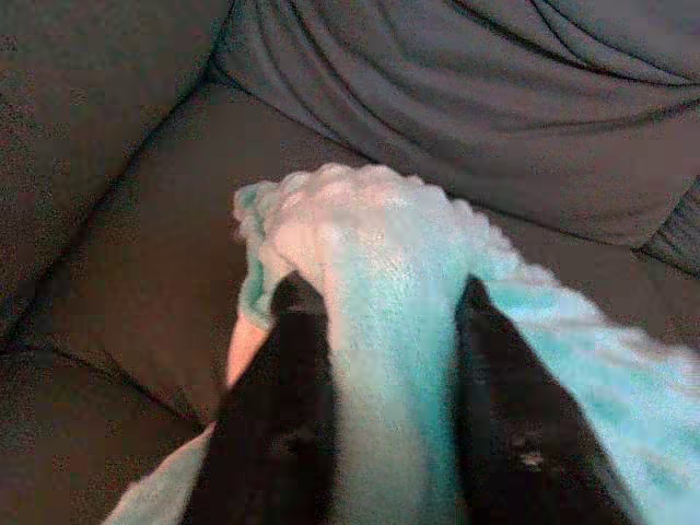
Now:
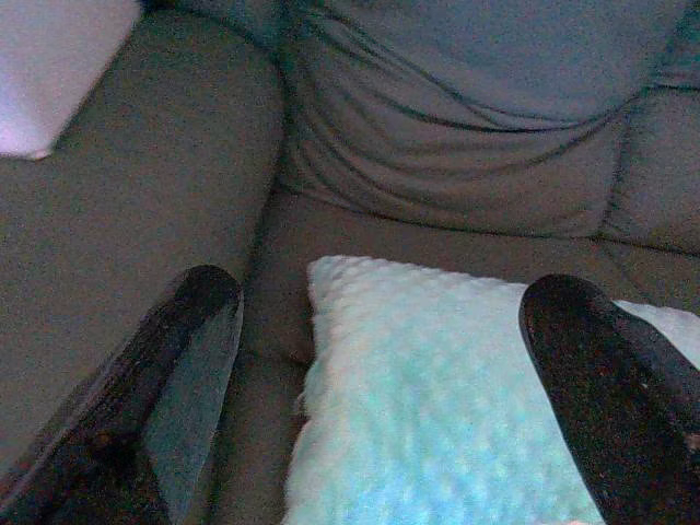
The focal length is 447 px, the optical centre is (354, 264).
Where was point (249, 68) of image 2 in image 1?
out of view
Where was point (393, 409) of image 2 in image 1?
out of view
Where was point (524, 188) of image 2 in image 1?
[576, 162]
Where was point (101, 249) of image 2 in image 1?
out of view
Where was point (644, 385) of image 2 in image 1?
on the gripper
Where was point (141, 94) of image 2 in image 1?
out of view
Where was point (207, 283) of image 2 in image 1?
on the gripper
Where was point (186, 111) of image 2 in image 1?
out of view
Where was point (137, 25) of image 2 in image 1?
out of view
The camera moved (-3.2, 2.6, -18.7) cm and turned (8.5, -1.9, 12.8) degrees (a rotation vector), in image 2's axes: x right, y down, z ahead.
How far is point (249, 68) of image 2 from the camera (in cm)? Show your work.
Same point in image 1: out of view, so can't triangulate
Depth by eye ≈ 51.1 cm
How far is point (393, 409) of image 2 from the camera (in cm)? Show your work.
Same point in image 1: out of view, so can't triangulate
Depth by eye ≈ 27.8 cm
